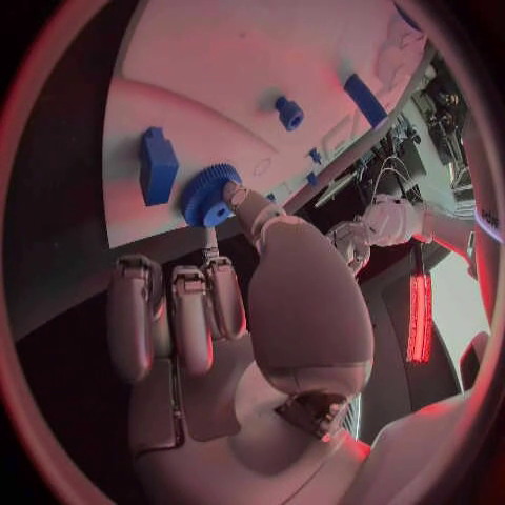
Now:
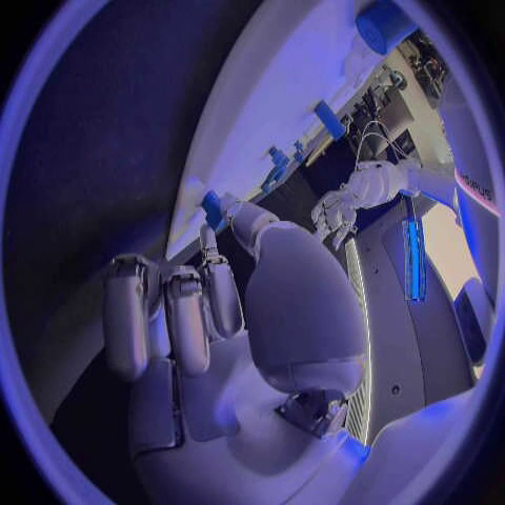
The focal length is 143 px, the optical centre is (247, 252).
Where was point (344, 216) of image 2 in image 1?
[357, 251]
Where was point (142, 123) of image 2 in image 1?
moved
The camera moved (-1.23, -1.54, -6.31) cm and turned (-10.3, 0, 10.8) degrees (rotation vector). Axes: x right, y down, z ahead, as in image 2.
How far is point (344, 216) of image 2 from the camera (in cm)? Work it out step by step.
Match in image 1: (357, 251)
Lens distortion: too large to triangulate
Depth by eye ≈ 33.6 cm
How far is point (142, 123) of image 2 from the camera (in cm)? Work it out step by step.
Match in image 1: it moved, so can't triangulate
Depth by eye ≈ 3.8 cm
